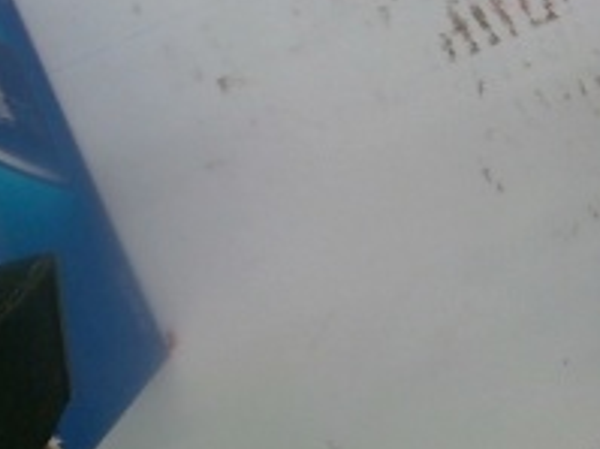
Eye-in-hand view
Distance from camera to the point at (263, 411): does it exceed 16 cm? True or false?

true

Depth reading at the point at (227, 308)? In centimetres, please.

34.1

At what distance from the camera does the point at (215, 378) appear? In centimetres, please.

34.1

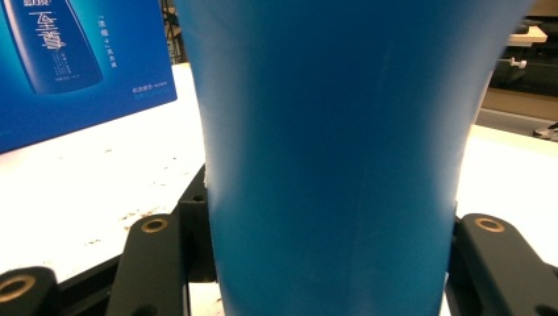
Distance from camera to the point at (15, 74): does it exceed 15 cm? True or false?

true

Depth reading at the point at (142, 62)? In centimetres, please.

35.9

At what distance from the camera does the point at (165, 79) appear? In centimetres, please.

38.9

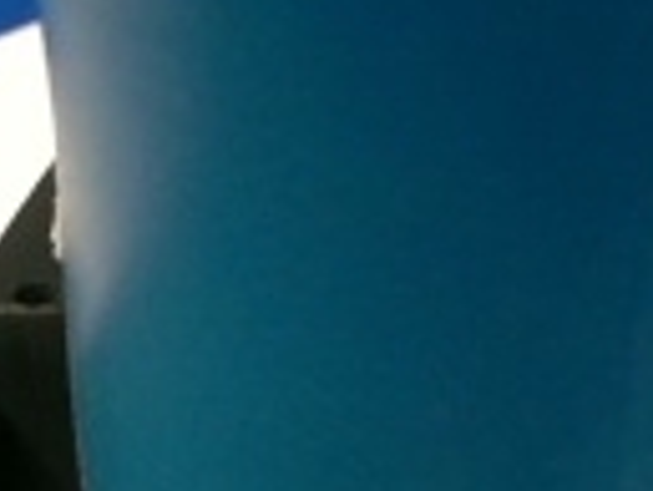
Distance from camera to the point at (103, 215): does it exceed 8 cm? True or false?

false

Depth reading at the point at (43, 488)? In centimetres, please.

8.4

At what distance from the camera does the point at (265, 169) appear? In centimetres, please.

5.2

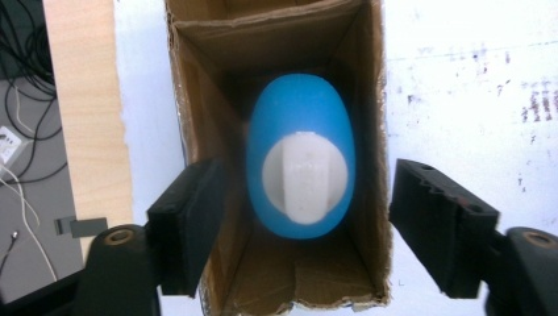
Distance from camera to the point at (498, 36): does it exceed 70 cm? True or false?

false

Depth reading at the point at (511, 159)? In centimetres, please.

29.4

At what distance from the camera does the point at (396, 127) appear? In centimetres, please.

29.6

